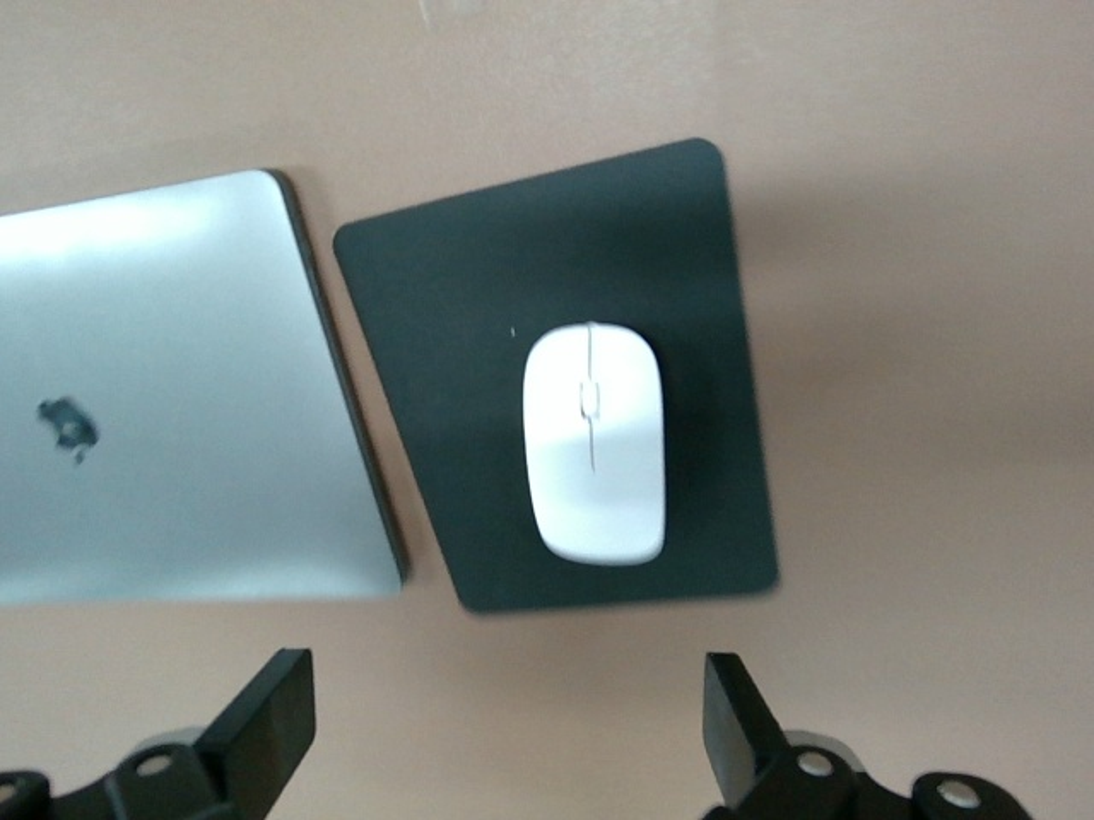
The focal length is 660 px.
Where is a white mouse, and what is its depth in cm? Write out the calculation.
Location: (594, 417)
Endpoints: (526, 446), (662, 442)
Apparent span = sqrt((662 - 526)**2 + (446 - 442)**2) = 136 px
Real span ~ 5.6 cm
Depth = focal length * real span / apparent span = 660 * 5.6 / 136 = 27.2 cm
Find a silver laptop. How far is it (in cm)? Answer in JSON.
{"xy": [183, 453], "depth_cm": 32.5}
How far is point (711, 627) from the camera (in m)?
0.326
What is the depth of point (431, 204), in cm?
26.3
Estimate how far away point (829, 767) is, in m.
0.101
